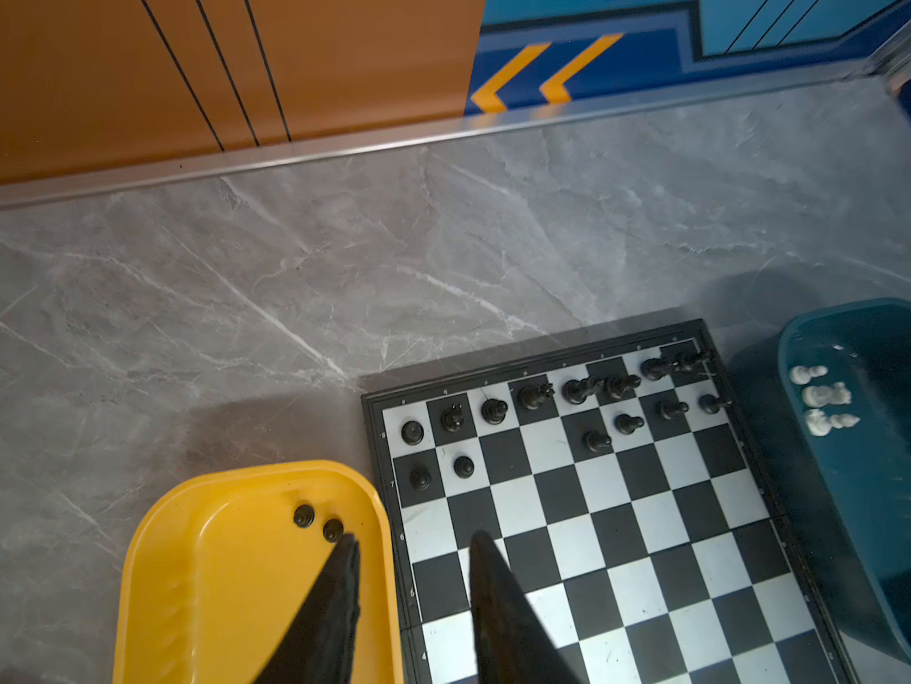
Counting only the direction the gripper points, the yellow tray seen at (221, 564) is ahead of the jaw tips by 12.7cm.
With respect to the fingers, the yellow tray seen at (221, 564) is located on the left.
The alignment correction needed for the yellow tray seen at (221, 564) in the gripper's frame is 14.4cm left and 18.6cm down.
